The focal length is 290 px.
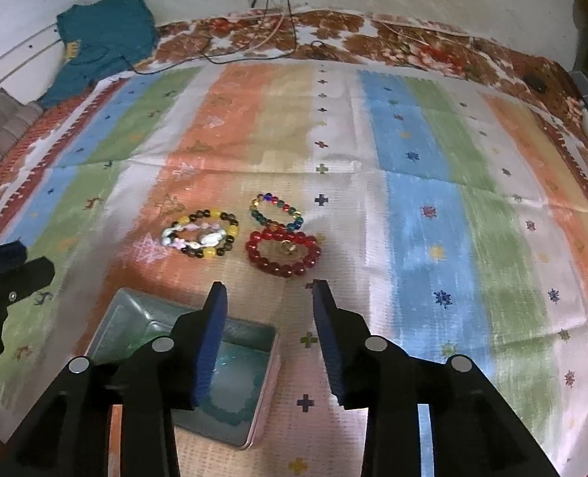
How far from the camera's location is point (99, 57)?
24.44 inches

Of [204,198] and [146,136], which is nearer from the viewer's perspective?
[204,198]

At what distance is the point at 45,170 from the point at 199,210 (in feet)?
1.294

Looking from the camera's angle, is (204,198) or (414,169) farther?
(414,169)

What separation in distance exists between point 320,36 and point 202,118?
20.13 inches

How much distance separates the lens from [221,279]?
291mm

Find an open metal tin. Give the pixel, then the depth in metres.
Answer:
(125,305), 0.213 metres

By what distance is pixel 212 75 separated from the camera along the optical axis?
22.52 inches

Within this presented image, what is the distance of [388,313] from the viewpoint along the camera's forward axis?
0.263 meters

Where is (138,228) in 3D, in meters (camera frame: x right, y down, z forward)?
(-0.192, -0.010, 0.321)

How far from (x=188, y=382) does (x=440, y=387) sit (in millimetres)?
64

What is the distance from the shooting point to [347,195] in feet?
1.147

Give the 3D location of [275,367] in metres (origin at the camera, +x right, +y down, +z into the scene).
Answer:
(-0.012, 0.095, 0.196)

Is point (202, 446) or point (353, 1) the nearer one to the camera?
point (202, 446)

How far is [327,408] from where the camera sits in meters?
0.204

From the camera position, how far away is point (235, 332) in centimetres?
21.6

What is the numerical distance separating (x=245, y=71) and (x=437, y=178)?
1.567ft

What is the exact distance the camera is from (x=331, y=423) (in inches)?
7.71
